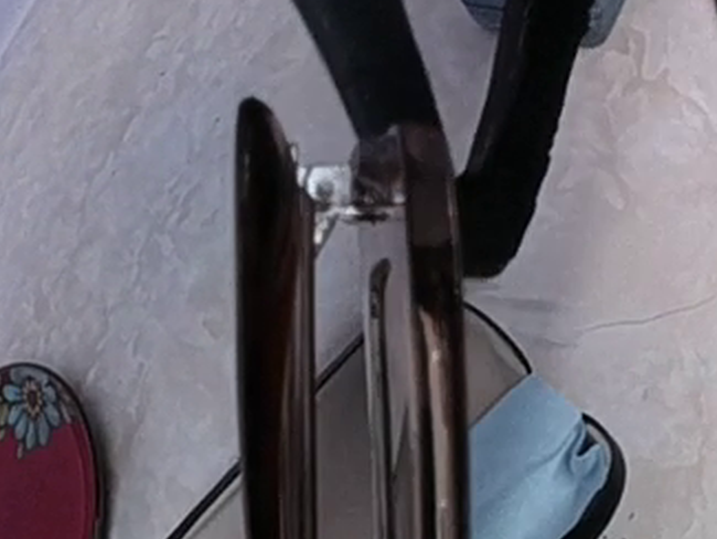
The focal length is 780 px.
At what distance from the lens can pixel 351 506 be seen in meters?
0.26

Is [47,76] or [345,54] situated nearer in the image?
[345,54]

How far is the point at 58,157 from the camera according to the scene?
457 millimetres

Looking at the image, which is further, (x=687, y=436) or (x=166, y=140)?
(x=166, y=140)

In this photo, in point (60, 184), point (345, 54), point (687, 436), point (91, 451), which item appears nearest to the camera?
point (345, 54)

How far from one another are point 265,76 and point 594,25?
169 millimetres

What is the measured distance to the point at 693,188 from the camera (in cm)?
25.5

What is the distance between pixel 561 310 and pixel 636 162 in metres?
0.06

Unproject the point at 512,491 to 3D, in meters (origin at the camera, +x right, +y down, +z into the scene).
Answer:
(0.047, 0.066, 0.225)

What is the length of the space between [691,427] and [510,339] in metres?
0.07

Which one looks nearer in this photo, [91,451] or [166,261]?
[91,451]

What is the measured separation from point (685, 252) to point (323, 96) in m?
0.18

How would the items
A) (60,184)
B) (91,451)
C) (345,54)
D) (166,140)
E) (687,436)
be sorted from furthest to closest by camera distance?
(60,184) > (166,140) > (91,451) > (687,436) > (345,54)

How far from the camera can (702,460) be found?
0.722 ft

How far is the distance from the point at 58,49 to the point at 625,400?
452 mm

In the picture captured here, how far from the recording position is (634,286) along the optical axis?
0.25 metres

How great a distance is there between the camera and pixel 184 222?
14.72 inches

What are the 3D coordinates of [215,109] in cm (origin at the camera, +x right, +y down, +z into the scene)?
(-7.4, -8.4, 39.6)

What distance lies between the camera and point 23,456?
360mm

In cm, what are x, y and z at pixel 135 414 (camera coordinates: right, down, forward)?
(-10.2, 6.5, 34.1)

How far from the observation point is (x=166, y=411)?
333mm

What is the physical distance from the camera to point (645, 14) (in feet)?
0.95

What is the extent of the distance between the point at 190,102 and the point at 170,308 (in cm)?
12.0
